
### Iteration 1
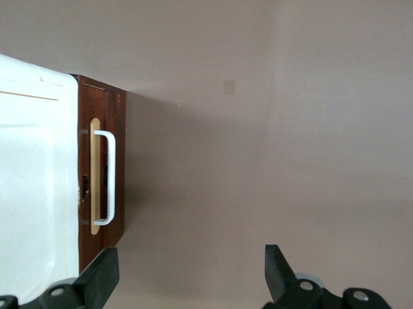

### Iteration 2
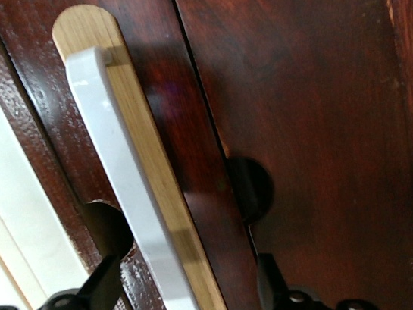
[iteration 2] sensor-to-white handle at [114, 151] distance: 11.9 centimetres.
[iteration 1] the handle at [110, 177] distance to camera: 43.5 centimetres.
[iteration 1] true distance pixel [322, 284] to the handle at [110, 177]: 58.7 centimetres.
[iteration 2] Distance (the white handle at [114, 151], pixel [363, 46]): 13.1 centimetres.
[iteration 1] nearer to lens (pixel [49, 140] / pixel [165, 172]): Pixel [49, 140].
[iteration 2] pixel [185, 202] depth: 16.1 centimetres.
